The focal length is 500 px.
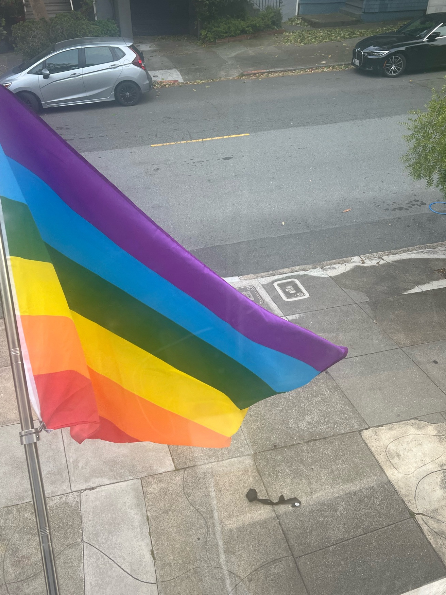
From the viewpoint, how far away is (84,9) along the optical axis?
10.0 metres

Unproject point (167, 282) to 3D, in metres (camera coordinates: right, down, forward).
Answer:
(-0.27, -0.07, 2.41)

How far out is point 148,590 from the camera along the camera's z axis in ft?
11.6

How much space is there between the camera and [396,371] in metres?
5.37

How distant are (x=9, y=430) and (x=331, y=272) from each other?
4546 mm

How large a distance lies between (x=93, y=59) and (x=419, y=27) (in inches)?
366

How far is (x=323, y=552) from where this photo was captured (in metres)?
3.75

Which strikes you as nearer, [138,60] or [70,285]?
[70,285]

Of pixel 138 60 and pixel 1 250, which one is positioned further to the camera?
pixel 138 60

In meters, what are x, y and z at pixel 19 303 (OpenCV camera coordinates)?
(-0.92, 0.03, 2.28)

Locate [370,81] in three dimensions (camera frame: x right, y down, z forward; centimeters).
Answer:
(429, -628, 1464)

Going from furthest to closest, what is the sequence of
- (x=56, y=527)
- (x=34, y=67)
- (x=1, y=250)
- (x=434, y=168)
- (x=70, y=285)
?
(x=34, y=67)
(x=434, y=168)
(x=56, y=527)
(x=70, y=285)
(x=1, y=250)

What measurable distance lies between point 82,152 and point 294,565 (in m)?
9.08

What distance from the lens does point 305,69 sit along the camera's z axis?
15.6m

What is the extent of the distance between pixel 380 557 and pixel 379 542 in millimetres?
118

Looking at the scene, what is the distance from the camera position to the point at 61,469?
435 centimetres

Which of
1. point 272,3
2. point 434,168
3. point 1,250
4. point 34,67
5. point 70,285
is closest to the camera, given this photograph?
point 1,250

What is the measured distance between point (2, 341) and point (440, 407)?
485 centimetres

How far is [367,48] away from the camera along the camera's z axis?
1446 cm

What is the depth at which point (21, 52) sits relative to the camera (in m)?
12.0

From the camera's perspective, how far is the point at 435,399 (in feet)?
16.4

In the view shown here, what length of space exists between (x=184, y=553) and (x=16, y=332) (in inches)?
99.5

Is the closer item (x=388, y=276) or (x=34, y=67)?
(x=388, y=276)
